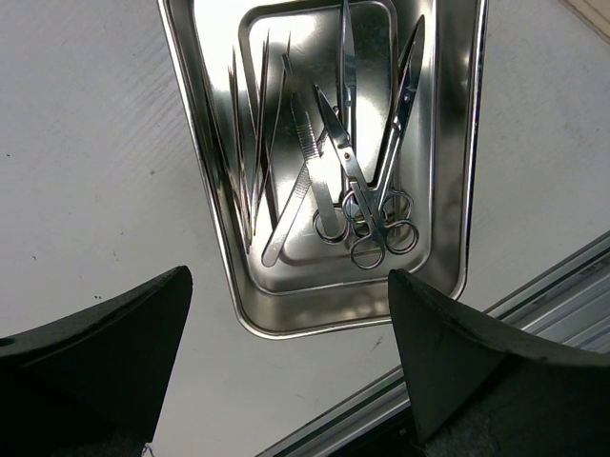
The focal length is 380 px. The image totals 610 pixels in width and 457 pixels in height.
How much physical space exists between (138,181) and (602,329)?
0.422m

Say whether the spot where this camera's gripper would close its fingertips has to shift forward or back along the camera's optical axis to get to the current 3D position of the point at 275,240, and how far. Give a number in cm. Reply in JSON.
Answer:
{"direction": "forward", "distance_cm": 12.1}

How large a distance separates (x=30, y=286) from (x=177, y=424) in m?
0.182

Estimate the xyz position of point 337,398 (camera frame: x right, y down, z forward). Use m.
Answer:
(0.034, 0.159, 0.359)

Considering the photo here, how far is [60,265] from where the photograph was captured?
27.3 centimetres

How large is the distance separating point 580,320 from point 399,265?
0.197 m

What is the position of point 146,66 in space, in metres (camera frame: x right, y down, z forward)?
(-0.094, -0.100, 0.222)

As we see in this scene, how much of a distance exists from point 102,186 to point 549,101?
1.010ft

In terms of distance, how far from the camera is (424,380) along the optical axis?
4.15 inches

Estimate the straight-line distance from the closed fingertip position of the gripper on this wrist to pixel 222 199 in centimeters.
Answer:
9.9

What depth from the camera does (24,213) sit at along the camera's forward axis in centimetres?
25.4

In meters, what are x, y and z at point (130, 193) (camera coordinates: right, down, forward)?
(-0.118, -0.027, 0.255)

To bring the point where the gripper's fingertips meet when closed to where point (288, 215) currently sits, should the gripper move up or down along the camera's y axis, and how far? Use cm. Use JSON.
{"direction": "up", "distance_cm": 2.9}

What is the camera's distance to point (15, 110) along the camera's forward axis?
22.6cm

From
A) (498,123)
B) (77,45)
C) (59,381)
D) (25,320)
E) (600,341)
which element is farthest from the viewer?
(600,341)

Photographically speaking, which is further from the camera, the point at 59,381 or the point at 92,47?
the point at 92,47

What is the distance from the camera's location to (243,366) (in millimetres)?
330

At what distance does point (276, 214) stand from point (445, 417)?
19.2 cm

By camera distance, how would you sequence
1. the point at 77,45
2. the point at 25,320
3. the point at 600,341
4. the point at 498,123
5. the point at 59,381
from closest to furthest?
the point at 59,381 < the point at 77,45 < the point at 498,123 < the point at 25,320 < the point at 600,341

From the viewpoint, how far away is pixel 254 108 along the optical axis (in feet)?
0.764

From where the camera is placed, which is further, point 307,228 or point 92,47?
point 307,228

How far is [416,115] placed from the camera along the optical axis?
9.57 inches

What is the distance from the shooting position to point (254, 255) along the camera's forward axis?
0.904ft

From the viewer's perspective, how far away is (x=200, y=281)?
0.289 metres

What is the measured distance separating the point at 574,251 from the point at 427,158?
0.164 m

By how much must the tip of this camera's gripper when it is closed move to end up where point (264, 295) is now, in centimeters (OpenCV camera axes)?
(-2.4, 3.1, 13.7)

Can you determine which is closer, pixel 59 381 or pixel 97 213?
pixel 59 381
